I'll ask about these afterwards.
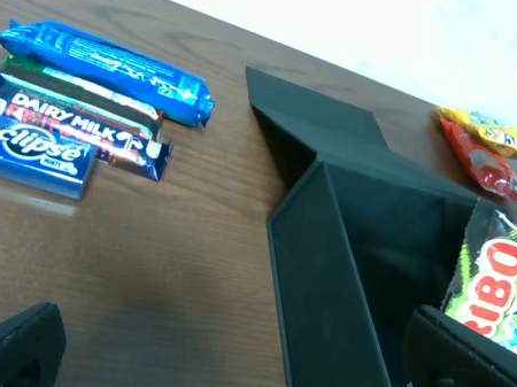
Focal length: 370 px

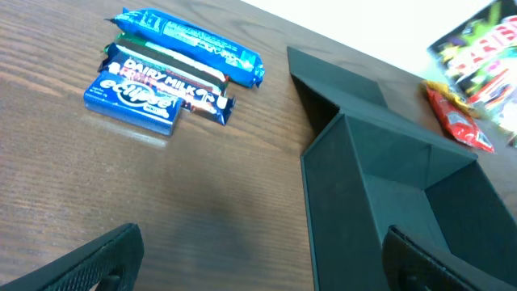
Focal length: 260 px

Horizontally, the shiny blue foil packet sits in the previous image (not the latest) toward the left.
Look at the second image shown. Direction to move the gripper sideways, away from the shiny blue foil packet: right.
